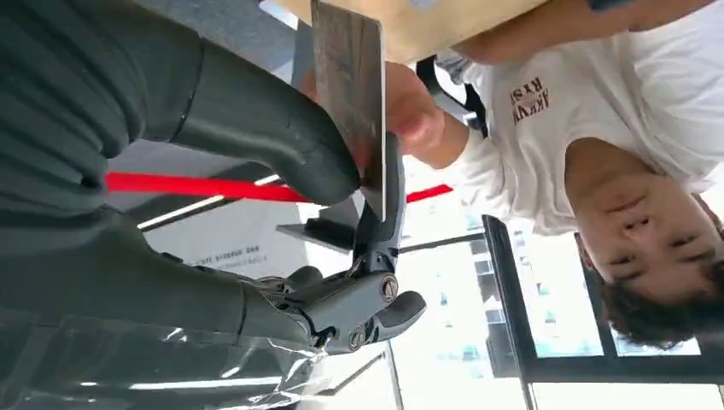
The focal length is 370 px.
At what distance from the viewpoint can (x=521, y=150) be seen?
0.689m

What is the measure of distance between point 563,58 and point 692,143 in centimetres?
23.3

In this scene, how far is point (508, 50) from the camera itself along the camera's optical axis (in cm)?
56.9

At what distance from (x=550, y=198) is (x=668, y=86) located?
243 millimetres

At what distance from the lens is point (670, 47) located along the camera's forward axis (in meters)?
0.479

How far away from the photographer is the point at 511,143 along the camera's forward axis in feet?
2.300

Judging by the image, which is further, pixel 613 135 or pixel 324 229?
pixel 324 229

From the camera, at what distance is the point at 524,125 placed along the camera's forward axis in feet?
2.206

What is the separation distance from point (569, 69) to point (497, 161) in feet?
0.630

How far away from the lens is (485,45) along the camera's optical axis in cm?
58.1

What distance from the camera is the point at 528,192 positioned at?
2.291 ft

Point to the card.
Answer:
(348, 94)

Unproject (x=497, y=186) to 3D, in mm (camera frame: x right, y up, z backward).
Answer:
(261, 41, -716)

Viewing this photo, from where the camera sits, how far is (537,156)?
66.9cm

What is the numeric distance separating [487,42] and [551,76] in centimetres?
15.0

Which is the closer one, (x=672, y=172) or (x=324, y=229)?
(x=672, y=172)

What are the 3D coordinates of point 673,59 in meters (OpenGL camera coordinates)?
(0.411, 0.196, -0.484)
